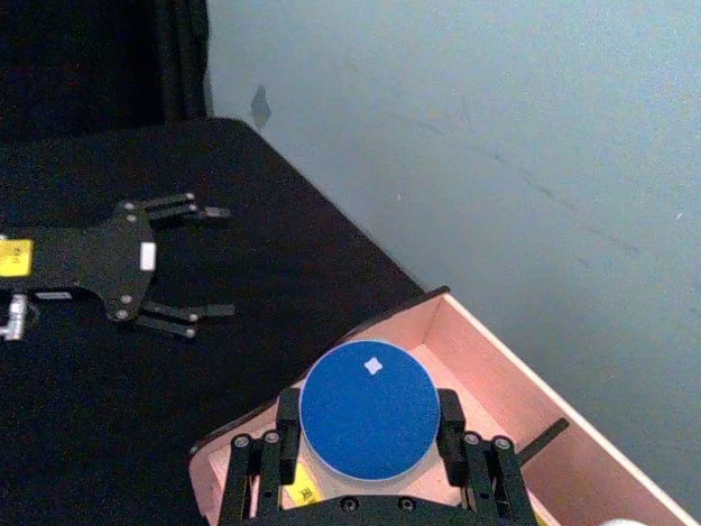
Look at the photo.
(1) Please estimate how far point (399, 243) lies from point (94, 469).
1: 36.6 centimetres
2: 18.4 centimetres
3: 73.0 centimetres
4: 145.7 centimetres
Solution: 1
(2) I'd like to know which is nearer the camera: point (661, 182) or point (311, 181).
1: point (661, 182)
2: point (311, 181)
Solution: 1
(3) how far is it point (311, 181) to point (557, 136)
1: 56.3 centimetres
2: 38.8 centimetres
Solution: 2
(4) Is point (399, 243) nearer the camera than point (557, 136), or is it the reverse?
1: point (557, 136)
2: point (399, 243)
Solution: 1
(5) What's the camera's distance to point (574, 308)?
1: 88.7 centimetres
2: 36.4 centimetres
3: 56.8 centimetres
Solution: 2
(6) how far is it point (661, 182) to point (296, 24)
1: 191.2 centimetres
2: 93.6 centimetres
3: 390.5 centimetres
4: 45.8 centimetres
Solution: 4
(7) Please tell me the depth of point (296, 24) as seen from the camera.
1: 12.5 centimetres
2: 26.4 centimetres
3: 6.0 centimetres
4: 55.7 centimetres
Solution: 4
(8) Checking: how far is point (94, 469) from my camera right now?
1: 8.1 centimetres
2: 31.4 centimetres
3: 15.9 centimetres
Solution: 2
